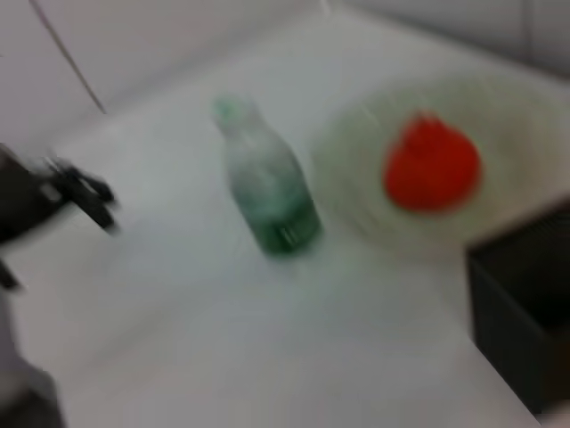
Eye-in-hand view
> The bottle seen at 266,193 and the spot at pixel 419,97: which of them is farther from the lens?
Comparing how far the bottle seen at 266,193 and the spot at pixel 419,97 are from the camera, the farther is the spot at pixel 419,97.
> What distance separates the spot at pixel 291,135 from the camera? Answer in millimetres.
The spot at pixel 291,135 lies at roughly 642 mm from the camera.
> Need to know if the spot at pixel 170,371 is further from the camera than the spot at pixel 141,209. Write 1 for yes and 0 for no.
0
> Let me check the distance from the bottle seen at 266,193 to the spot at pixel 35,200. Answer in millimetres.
A straight line from the bottle seen at 266,193 to the spot at pixel 35,200 would be 170 mm long.
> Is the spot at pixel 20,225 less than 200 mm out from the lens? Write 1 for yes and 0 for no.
0
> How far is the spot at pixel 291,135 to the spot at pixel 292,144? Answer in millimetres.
The segment joining the spot at pixel 291,135 and the spot at pixel 292,144 has a length of 17 mm.
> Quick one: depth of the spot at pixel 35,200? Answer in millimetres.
The spot at pixel 35,200 has a depth from the camera of 400 mm.
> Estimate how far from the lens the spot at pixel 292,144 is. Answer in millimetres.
The camera sees the spot at pixel 292,144 at a depth of 629 mm.
